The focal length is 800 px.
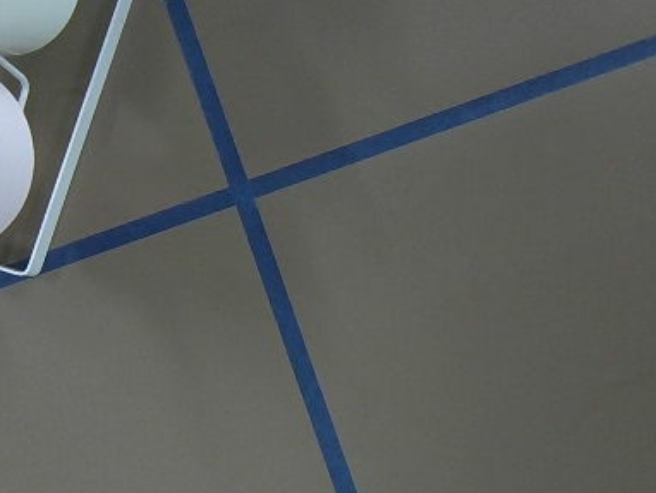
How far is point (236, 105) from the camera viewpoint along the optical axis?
0.405m

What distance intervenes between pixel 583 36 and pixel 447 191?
0.338 feet

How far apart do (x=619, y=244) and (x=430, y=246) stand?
0.093 m

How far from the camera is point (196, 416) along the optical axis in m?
0.396

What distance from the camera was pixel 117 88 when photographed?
408 millimetres

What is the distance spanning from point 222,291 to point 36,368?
100mm

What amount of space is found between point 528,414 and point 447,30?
0.196 m

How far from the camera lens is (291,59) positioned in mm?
405

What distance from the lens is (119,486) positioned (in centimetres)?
39.5

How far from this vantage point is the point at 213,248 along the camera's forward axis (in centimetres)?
40.1

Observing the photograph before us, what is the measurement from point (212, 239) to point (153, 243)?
0.096 feet

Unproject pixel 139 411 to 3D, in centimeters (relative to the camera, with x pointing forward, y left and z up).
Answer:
(39.7, 9.4, -8.2)

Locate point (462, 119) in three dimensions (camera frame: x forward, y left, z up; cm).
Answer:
(40.0, -6.7, 6.3)

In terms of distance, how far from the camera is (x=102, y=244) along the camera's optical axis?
1.323 feet

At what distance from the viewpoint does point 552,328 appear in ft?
1.287

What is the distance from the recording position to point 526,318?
393 mm

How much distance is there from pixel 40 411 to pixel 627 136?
1.060ft

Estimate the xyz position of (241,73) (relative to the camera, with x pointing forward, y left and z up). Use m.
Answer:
(0.406, 0.044, 0.087)
